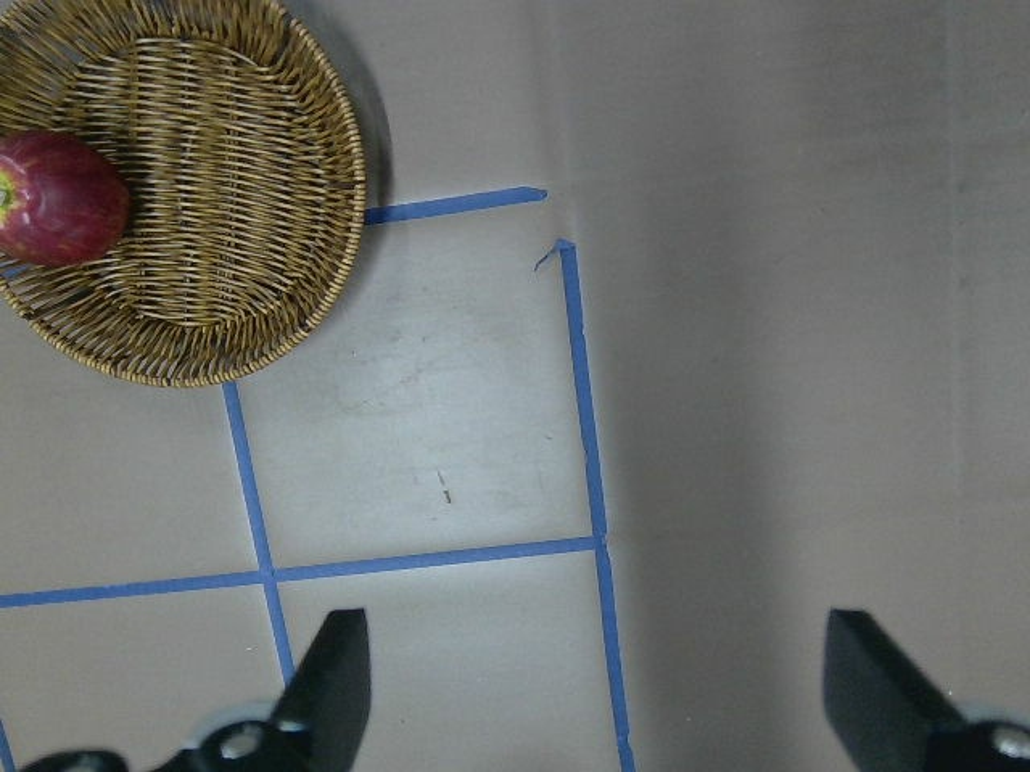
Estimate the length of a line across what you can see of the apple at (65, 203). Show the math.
Real size ~ 7.2 cm
Edges: (65, 134), (65, 264)
Apparent size = 264 - 134 = 130 px
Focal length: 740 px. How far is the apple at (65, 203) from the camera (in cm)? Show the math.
Distance from the camera = focal length * real size / apparent size = 740 * 7.2 / 130 = 41.0 cm
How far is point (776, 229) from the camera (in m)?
0.460
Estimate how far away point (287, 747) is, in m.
0.106
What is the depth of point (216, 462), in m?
0.503
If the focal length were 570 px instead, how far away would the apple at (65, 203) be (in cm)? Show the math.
Distance from the camera = focal length * real size / apparent size = 570 * 7.2 / 130 = 31.6 cm
